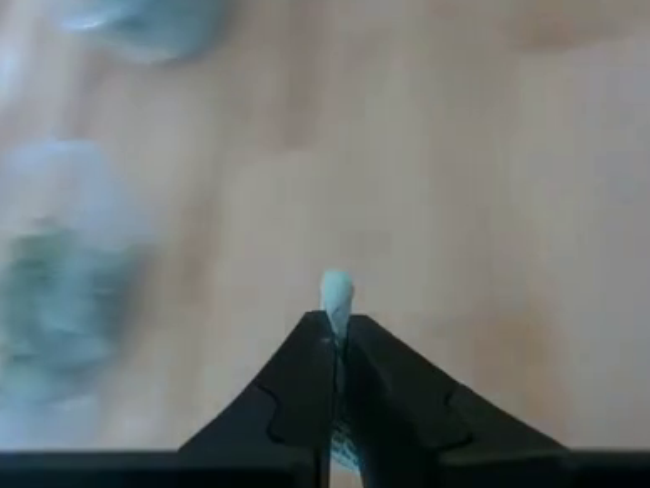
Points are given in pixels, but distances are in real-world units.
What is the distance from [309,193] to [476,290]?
0.249 feet

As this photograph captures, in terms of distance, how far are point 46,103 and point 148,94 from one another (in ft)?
0.301

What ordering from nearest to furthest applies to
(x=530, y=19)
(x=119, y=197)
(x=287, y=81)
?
(x=530, y=19), (x=287, y=81), (x=119, y=197)

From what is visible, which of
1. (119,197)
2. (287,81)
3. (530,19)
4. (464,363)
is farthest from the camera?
(119,197)

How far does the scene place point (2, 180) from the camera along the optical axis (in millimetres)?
322

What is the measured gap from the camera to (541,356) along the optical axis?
160mm

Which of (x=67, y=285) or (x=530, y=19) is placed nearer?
(x=530, y=19)

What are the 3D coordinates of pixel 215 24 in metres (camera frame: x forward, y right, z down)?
(0.276, -0.057, -0.113)

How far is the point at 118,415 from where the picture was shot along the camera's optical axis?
0.222 metres

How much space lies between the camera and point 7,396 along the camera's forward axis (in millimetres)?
241

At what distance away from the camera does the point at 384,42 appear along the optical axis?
0.222m

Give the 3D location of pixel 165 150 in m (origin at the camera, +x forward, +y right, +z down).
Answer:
(0.262, -0.079, -0.046)

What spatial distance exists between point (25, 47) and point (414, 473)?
1.320 ft

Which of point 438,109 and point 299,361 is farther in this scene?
point 438,109

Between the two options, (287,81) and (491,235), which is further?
(287,81)

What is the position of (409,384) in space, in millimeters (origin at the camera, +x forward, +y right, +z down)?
(75, 11, 19)

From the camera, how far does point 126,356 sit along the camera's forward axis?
0.754ft

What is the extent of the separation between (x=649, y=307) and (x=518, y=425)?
108 millimetres

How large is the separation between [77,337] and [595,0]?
0.249m

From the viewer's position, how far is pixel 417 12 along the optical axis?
0.219 metres

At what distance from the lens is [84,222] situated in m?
0.272

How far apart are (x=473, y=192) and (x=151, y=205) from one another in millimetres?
149

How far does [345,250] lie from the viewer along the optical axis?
0.653ft
